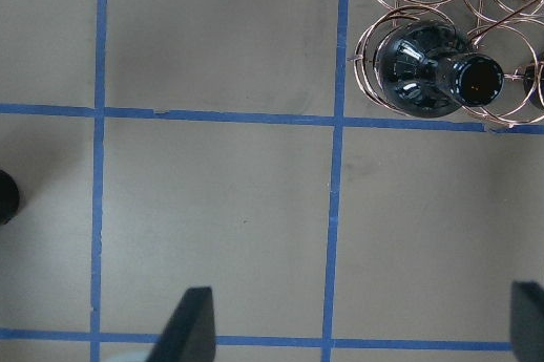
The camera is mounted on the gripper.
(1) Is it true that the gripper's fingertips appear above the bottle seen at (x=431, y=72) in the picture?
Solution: no
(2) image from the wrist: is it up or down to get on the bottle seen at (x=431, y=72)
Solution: up
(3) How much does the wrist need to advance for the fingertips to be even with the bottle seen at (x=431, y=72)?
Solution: around 16.6 centimetres
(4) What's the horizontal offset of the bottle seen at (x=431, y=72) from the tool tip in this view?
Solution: right 5.8 centimetres
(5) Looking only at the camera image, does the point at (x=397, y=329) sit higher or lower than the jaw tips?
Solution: lower
